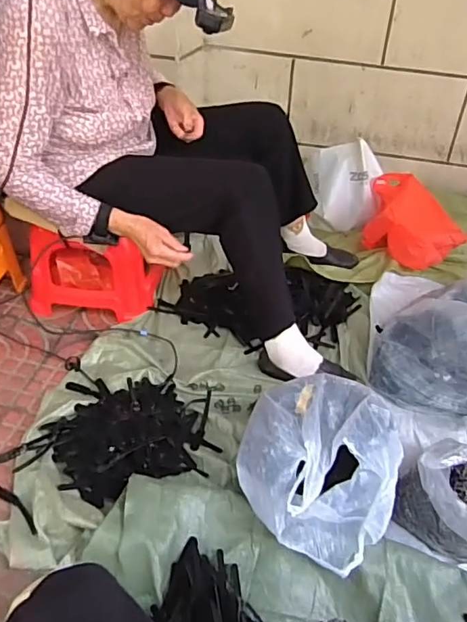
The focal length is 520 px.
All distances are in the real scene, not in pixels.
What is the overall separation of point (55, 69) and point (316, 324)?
791 mm

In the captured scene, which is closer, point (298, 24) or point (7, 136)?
point (7, 136)

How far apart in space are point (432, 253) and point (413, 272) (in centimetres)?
10.7

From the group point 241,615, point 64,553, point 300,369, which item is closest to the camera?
point 241,615

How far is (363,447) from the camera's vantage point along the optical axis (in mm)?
854

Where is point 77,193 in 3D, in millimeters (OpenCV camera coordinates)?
(-290, -223, 997)

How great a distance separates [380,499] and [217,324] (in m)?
0.613

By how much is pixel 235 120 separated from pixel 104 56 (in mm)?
377

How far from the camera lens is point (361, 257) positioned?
1489 mm

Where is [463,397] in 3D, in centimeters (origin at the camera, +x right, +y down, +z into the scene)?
(49.1, 18.5, 107.1)

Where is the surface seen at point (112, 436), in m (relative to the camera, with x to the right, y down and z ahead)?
(-0.228, 0.239, 1.022)

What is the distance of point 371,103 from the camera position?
1637 mm

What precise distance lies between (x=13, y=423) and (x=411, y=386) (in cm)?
82.3

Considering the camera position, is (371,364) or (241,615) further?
(371,364)

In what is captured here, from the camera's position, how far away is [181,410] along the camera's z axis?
109.7 centimetres

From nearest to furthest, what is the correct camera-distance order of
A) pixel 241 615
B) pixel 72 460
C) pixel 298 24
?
1. pixel 241 615
2. pixel 72 460
3. pixel 298 24

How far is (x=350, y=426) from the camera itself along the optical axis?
89.1cm

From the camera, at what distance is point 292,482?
2.768ft

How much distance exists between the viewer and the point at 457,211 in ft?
5.493

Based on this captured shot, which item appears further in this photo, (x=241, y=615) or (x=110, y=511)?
(x=110, y=511)

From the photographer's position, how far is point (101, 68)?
0.970 meters

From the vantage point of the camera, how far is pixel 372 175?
1569 mm

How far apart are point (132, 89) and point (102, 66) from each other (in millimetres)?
84
